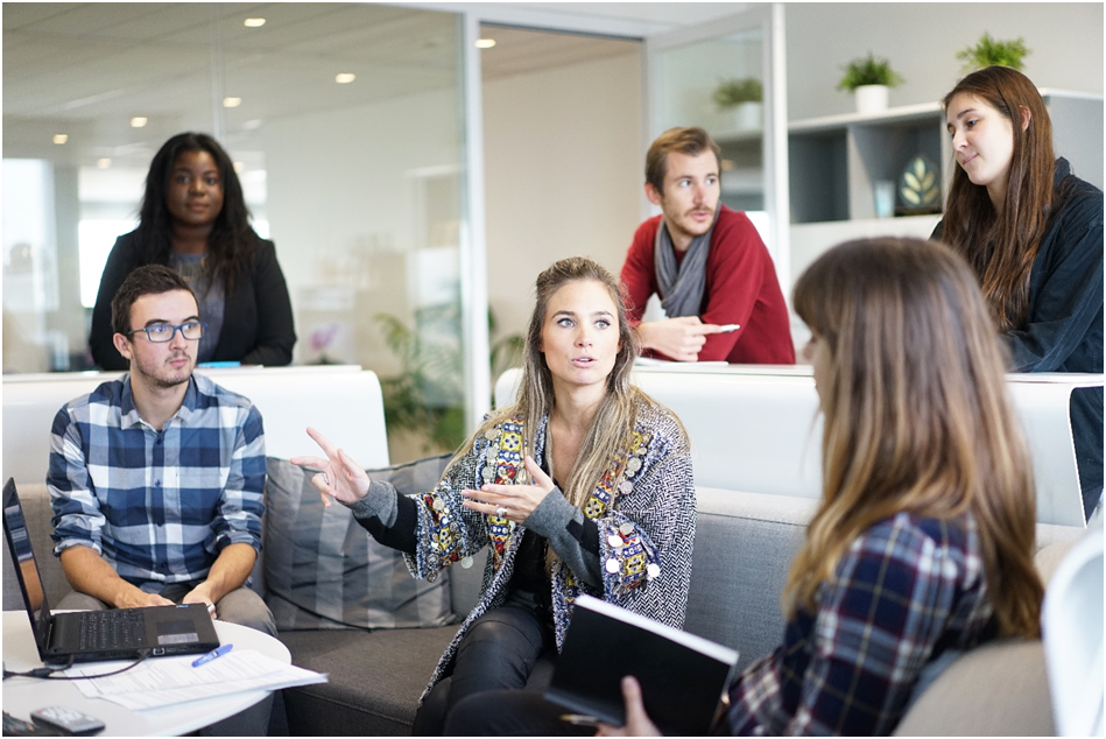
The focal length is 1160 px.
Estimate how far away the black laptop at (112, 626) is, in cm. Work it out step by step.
Edge pixels: (2, 503), (219, 645)
True size parallel to the image plane ≈ 40.6 cm
Size in the image = √((219 - 2)² + (645 - 503)²) = 259 px
Distance from the camera = focal length · true size / size in the image = 1160 · 40.6 / 259 = 181.8 cm
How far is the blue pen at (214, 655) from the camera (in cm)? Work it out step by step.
Edge pixels: (191, 666), (233, 645)
True size parallel to the image plane ≈ 7.1 cm
Size in the image = √((233 - 191)² + (666 - 645)²) = 47 px
Distance from the camera = focal length · true size / size in the image = 1160 · 7.1 / 47 = 175.2 cm
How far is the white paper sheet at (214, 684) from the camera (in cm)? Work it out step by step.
Edge pixels: (75, 682), (326, 675)
True size parallel to the image plane ≈ 35.3 cm
Size in the image = √((326 - 75)² + (682 - 675)²) = 251 px
Distance from the camera = focal length · true size / size in the image = 1160 · 35.3 / 251 = 163.1 cm
